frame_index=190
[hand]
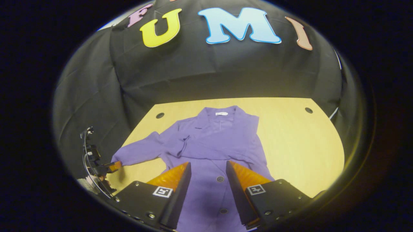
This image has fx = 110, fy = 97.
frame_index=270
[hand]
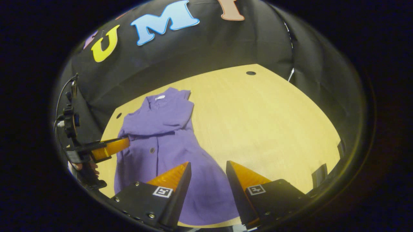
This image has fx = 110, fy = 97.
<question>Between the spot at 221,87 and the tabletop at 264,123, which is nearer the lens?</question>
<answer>the tabletop at 264,123</answer>
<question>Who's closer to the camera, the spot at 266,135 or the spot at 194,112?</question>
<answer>the spot at 266,135</answer>
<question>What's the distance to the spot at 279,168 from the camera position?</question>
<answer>17 cm</answer>
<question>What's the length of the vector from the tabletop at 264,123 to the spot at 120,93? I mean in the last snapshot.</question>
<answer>87 cm</answer>
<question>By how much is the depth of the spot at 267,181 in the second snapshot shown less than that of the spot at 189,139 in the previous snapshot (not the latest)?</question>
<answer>32 cm</answer>
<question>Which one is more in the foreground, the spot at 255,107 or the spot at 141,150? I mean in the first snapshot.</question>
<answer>the spot at 141,150</answer>
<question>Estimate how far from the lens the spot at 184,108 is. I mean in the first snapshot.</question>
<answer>59 cm</answer>
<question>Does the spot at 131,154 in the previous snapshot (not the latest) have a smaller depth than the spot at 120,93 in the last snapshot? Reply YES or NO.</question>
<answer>YES</answer>
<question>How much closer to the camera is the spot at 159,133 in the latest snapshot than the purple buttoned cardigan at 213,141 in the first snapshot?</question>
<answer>8 cm</answer>
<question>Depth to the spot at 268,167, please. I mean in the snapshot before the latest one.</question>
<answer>24 cm</answer>
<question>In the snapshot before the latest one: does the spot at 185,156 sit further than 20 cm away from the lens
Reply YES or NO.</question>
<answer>YES</answer>
